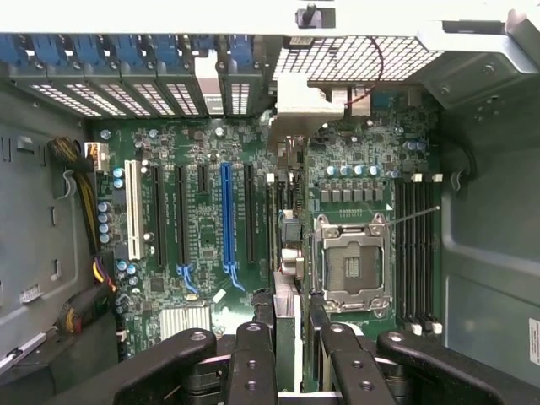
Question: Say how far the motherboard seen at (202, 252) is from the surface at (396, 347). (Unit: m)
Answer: The motherboard seen at (202, 252) and the surface at (396, 347) sit about 0.228 meters from each other.

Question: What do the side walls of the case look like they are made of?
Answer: They look like they are made of grey sheet metal.

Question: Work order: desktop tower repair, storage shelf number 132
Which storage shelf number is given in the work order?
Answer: The work order gives storage shelf number 132.

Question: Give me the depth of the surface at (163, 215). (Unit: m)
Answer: Measured from the camera, the surface at (163, 215) is 0.299 meters away.

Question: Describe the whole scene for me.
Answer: The photo looks into an open computer case with a green circuit board inside. The board has rows of slots, including a blue one and a white one, and a square metal-framed socket to the right. Black gripper fingers reach in from the bottom, and bundled cables run along the left side.

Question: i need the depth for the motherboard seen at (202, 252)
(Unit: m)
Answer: Looking through the camera, the motherboard seen at (202, 252) is about 0.304 meters away.

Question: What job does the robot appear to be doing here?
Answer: It seems to be working on the inside of an open desktop computer, perhaps to fit or remove a part.

